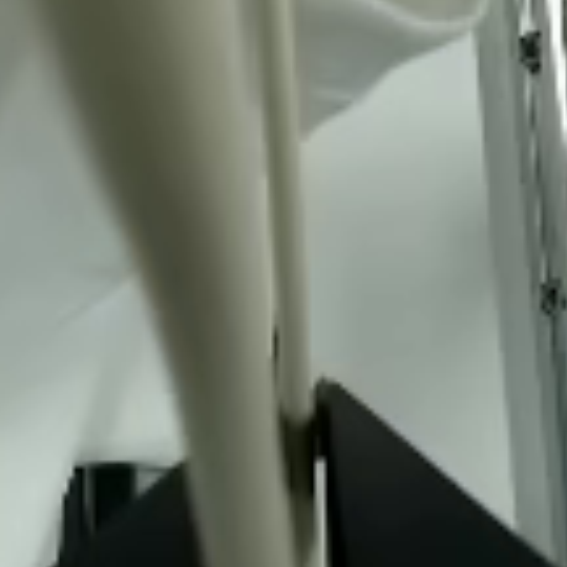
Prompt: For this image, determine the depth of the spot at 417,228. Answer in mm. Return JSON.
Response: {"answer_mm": 340}

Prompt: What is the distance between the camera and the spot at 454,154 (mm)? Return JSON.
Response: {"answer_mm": 346}

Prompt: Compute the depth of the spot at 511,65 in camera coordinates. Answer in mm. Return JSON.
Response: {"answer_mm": 355}

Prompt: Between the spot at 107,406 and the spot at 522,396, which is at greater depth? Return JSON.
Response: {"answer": "spot at 522,396"}

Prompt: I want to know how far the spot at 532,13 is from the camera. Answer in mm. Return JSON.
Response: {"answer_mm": 355}

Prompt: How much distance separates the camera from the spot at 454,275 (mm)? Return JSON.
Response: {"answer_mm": 344}

